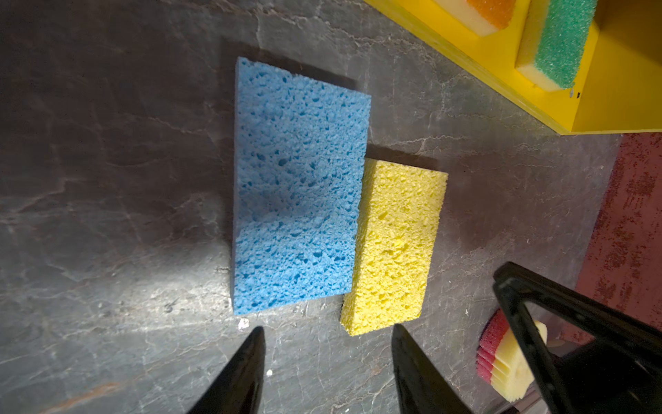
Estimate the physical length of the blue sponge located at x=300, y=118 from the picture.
12 cm

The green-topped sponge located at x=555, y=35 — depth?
20 cm

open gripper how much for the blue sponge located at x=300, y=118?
7 cm

